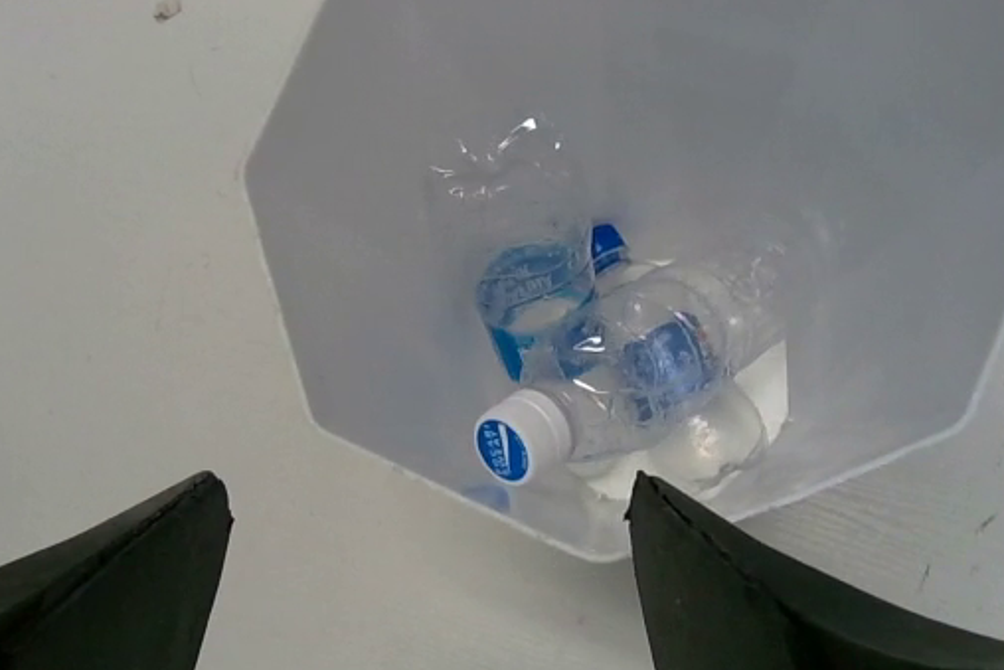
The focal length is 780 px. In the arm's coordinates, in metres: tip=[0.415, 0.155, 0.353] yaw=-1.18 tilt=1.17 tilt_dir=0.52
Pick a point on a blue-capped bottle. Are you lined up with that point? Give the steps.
Blue-capped bottle: pixel (510, 198)
Where the gripper would land if lowered vertically: (495, 520)
Gap right in the picture ≈ -0.018 m
Gap up in the picture ≈ 0.151 m
Picture right, in the arm's axes = (cos(yaw), sin(yaw)) = (cos(-1.18), sin(-1.18)) = (0.381, -0.925)
Picture up, in the arm's axes = (-sin(yaw), cos(yaw)) = (0.925, 0.381)
Move = gap right * picture right + gap up * picture up = -0.018 * (0.381, -0.925) + 0.151 * (0.925, 0.381) = (0.133, 0.074) m
New position = tip + move = (0.415, 0.155) + (0.133, 0.074) = (0.548, 0.229) m
Distance to move = sqrt(0.133^2 + 0.074^2) = 0.152 m
Lined up (within 0.02 m)? 0.152 >= 0.02, so no
